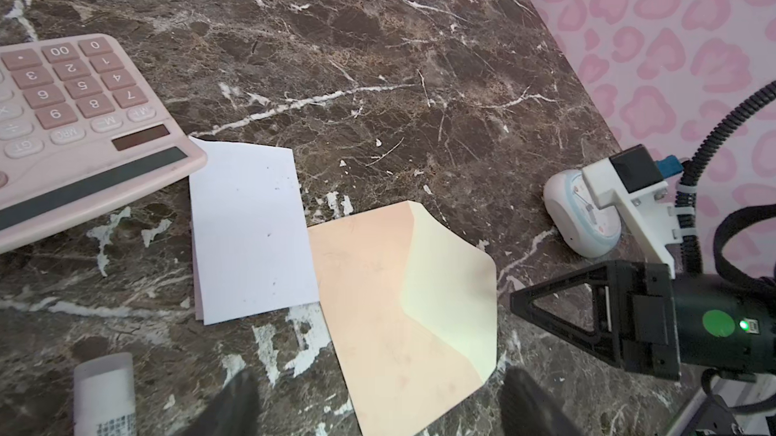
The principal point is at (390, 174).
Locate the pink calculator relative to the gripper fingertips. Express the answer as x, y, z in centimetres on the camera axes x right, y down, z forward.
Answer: (-20.5, -7.5, 12.8)
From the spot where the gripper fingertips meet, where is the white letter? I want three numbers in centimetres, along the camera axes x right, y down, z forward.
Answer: (-9.5, -1.8, 17.8)
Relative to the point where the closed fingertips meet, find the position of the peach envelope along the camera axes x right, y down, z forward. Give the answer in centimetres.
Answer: (0.1, 6.7, 19.2)
